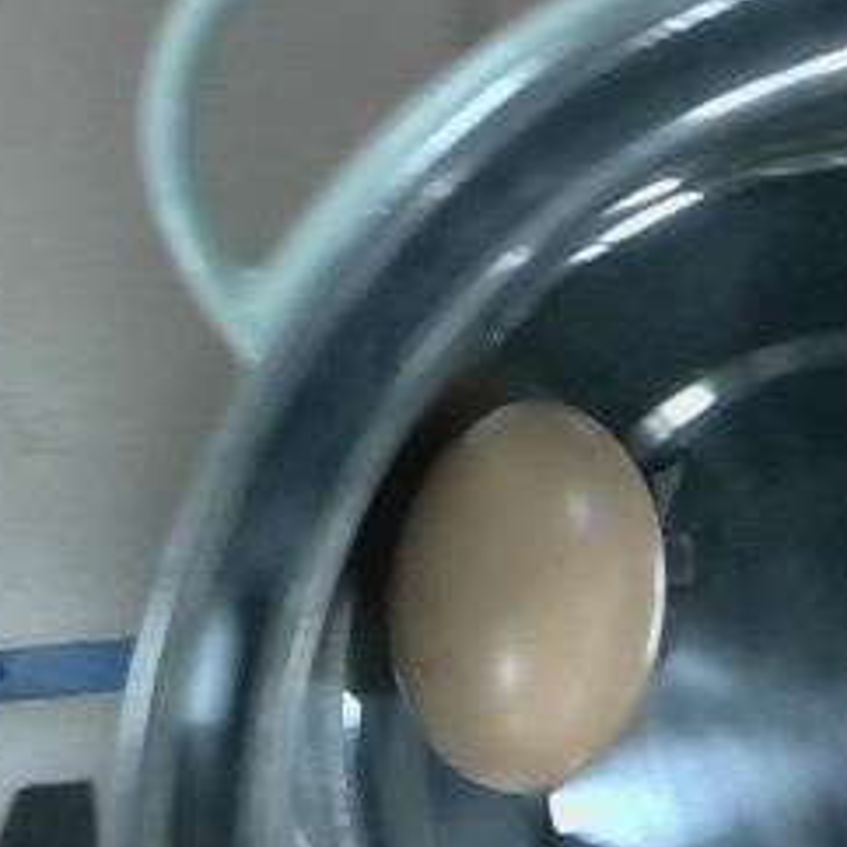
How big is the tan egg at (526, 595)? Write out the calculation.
Real size ≈ 5.9 cm
Endpoints: (526, 404), (526, 789)
Apparent size = 789 − 404 = 385 px
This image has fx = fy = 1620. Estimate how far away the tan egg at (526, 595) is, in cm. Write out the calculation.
Depth = focal length × real size ÷ apparent size = 1620 × 5.9 ÷ 385 = 24.8 cm
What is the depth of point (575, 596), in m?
0.246
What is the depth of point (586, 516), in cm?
24.8
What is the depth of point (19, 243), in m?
0.321
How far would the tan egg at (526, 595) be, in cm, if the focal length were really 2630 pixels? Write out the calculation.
Depth = focal length × real size ÷ apparent size = 2630 × 5.9 ÷ 385 = 40.3 cm
